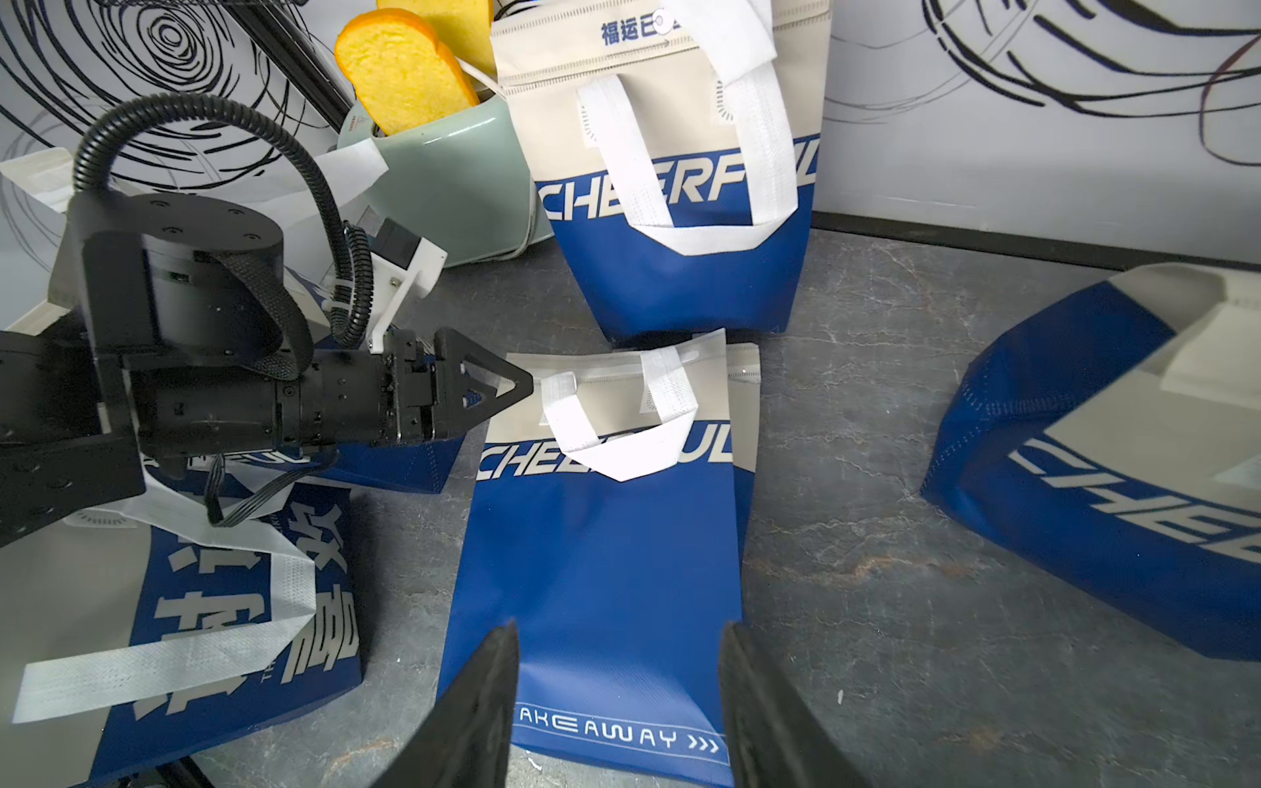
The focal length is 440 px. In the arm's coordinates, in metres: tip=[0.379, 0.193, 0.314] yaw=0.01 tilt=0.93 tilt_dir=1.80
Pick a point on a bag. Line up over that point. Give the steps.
Bag: at (1097, 455)
Spot straight below the gripper: (706, 624)
Offset right in the image ≈ 0.169 m
Offset up in the image ≈ 0.061 m
Image right, in the arm's axes = (cos(yaw), sin(yaw)) = (cos(0.01), sin(0.01)) = (1.000, 0.010)
Image up, in the arm's axes = (-sin(yaw), cos(yaw)) = (-0.010, 1.000)
Move = offset right × image right + offset up × image up = 0.169 × (1.000, 0.010) + 0.061 × (-0.010, 1.000) = (0.168, 0.063) m
Target = tip + move = (0.379, 0.193) + (0.168, 0.063) = (0.547, 0.256) m
Length of the move = √(0.168² + 0.063²) = 0.179 m
Already lined up (within 0.02 m)? 0.179 ≥ 0.02, so no
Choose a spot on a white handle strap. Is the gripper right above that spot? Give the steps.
White handle strap: at (173, 513)
Spot straight below the gripper: (706, 624)
Offset right in the image ≈ -0.341 m
Offset up in the image ≈ 0.057 m
Image right, in the arm's axes = (cos(yaw), sin(yaw)) = (cos(0.01), sin(0.01)) = (1.000, 0.010)
Image up, in the arm's axes = (-sin(yaw), cos(yaw)) = (-0.010, 1.000)
Move = offset right × image right + offset up × image up = -0.341 × (1.000, 0.010) + 0.057 × (-0.010, 1.000) = (-0.342, 0.054) m
Target = tip + move = (0.379, 0.193) + (-0.342, 0.054) = (0.037, 0.247) m
Length of the move = √((-0.342)² + 0.054²) = 0.346 m
Lined up (within 0.02 m)? 0.346 ≥ 0.02, so no
